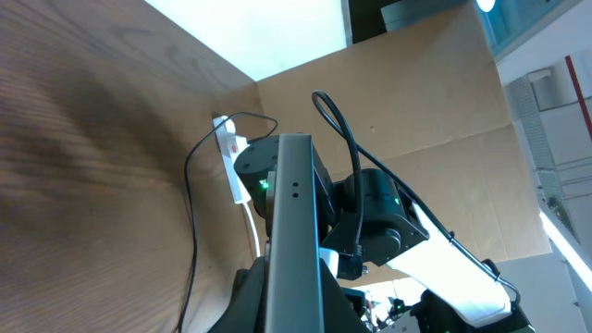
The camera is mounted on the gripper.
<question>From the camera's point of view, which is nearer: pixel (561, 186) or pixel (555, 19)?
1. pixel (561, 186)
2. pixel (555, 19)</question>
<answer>2</answer>
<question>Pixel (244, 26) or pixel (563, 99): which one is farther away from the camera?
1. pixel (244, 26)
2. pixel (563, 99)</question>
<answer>2</answer>
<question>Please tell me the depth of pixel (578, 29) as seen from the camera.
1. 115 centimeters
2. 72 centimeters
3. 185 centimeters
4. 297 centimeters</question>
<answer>3</answer>
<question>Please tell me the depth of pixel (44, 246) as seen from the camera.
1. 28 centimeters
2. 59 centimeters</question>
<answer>1</answer>
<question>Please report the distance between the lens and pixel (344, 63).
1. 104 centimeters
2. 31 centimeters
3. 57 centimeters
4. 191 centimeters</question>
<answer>1</answer>
